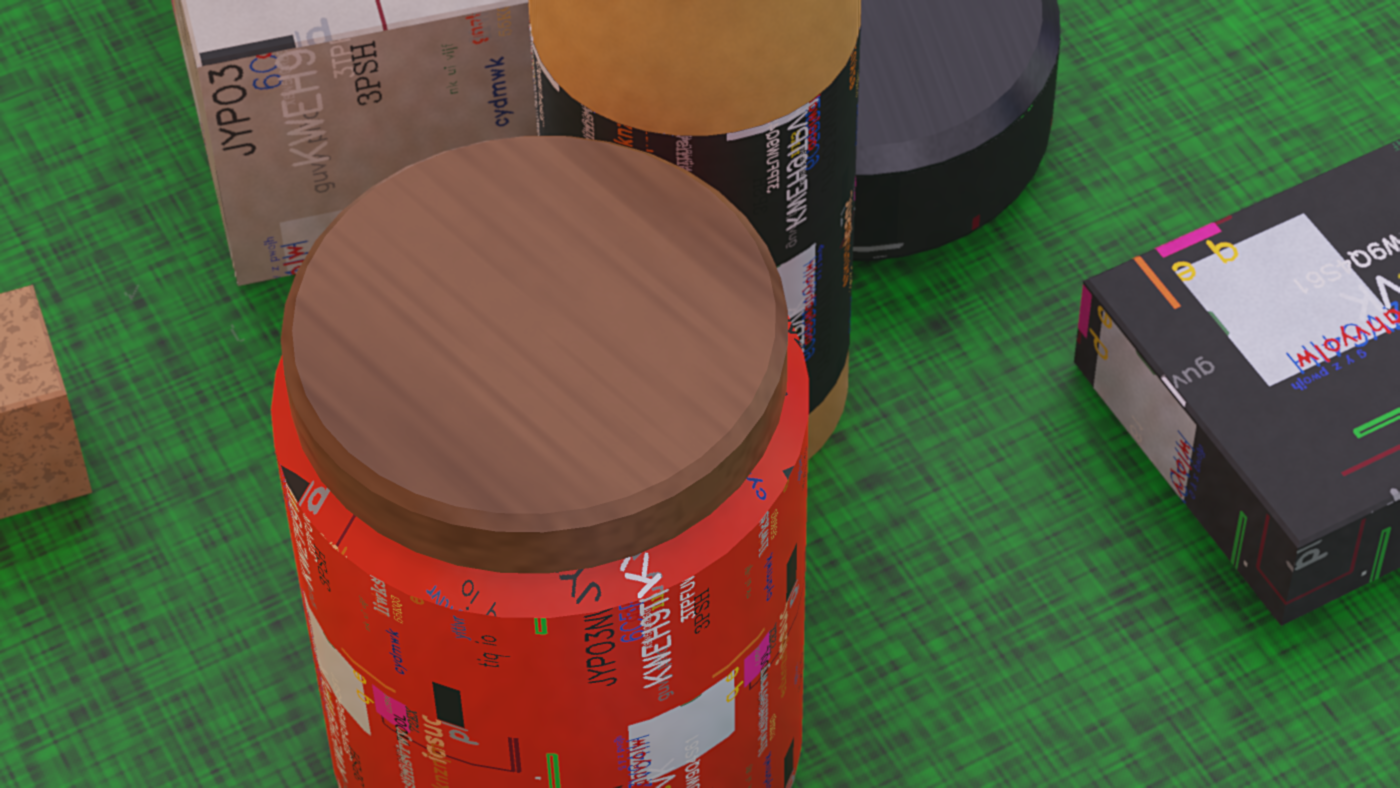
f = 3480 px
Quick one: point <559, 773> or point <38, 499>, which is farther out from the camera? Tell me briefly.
Probably point <38, 499>.
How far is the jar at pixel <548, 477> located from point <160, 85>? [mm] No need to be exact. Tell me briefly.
Around 253 mm, point to point.
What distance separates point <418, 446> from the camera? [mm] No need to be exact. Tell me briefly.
The camera is 532 mm from point <418, 446>.
